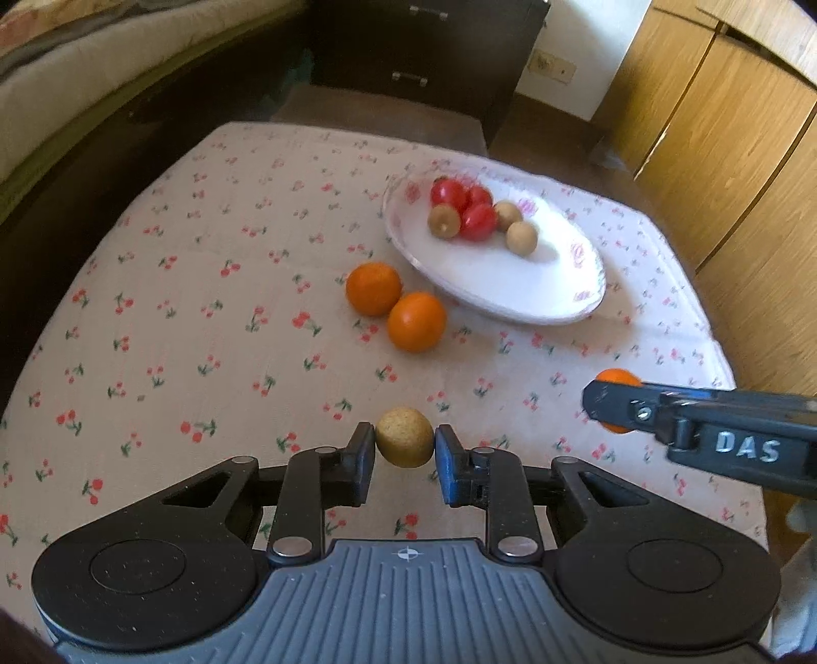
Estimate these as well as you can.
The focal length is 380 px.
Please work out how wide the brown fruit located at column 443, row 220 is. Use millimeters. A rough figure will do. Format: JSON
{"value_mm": 24}

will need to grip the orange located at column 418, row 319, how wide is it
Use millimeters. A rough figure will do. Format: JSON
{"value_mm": 32}

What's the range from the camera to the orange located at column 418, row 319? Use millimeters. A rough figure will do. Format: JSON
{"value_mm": 210}

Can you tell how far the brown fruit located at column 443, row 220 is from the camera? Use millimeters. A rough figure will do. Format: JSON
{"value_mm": 274}

